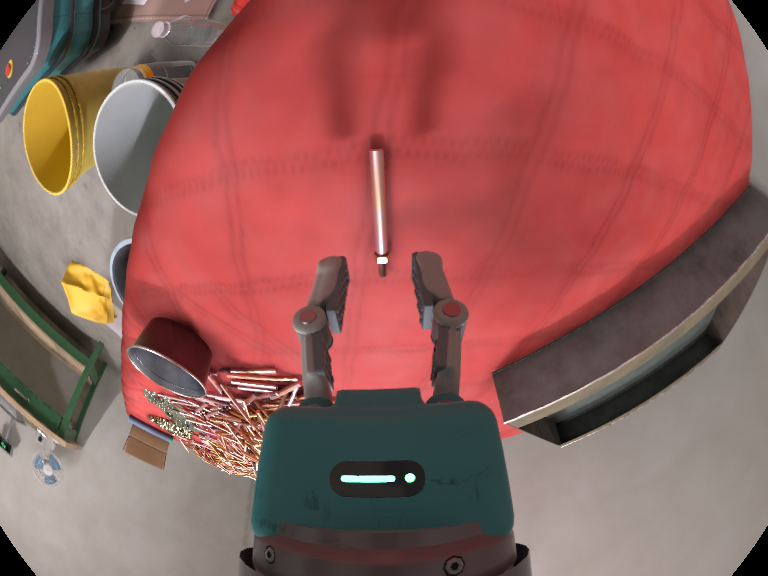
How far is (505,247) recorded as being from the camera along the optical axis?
7.37 inches

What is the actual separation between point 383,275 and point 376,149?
8.9 centimetres

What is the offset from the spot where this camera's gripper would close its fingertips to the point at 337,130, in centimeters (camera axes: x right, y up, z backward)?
(-2.4, 8.4, -1.1)

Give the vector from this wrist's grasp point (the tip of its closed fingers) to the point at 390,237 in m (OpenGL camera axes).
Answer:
(0.006, 0.031, -0.063)

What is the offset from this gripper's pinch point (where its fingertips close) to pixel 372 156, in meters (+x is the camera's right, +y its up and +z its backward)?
(-0.004, 0.069, -0.016)

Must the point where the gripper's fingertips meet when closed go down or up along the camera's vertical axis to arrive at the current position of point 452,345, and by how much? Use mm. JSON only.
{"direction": "down", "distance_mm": 21}

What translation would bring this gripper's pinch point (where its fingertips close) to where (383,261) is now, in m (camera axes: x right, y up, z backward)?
(0.001, 0.015, -0.062)

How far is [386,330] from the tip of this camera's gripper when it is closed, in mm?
136

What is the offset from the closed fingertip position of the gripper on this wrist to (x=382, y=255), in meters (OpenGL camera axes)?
(0.001, 0.019, -0.062)

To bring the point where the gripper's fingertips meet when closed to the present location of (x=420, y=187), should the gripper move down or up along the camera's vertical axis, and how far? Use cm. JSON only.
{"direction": "up", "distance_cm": 5.8}

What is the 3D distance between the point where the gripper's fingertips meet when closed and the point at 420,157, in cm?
7.9

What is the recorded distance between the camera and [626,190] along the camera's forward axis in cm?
14.7

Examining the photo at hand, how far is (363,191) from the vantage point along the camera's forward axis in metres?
0.16

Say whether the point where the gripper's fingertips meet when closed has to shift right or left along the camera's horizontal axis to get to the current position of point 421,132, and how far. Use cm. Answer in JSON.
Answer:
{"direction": "right", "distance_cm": 2.3}

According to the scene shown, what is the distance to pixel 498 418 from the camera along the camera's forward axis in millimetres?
457

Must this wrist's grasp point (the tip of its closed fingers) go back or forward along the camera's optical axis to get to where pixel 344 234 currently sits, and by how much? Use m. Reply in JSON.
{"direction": "forward", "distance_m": 0.060}

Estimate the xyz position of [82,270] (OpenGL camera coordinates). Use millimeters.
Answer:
(-1384, 80, -688)

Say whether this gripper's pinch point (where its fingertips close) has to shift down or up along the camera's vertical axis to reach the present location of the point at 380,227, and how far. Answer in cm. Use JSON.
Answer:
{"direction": "up", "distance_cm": 3.5}
